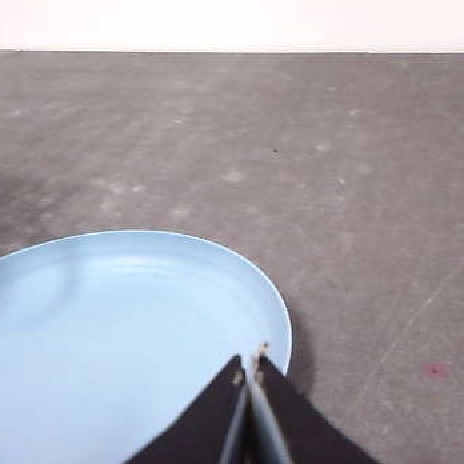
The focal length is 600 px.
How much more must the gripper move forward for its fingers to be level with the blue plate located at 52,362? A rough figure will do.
about 15 cm
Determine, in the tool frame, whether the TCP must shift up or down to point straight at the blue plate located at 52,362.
down
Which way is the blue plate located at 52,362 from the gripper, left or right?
left
